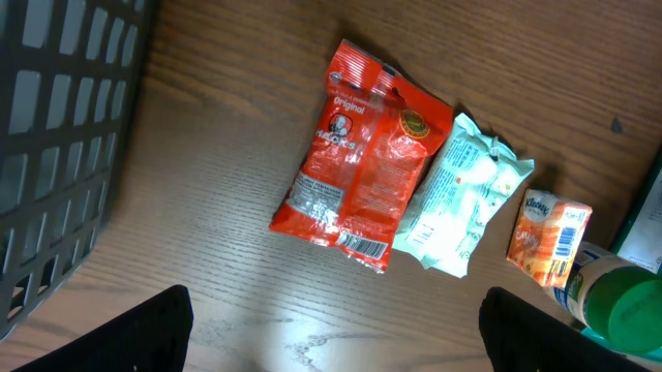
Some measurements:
- how much do i slide the jaws over and up or down so they're lined up on the red snack bag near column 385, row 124
Answer in mm. No need to be exact.
- 41 mm to the right and 1 mm up
- What depth would a depth sensor at the camera report for the pale green packet? Answer in mm. No need to be exact.
- approximately 284 mm
- Quick one: lateral offset from the jaws to the pale green packet? Answer in mm. No need to be exact.
- 122 mm to the right
- How far is the red snack bag in front of your fingers, counting only the direction they point? Answer in mm. No need to be exact.
- approximately 184 mm
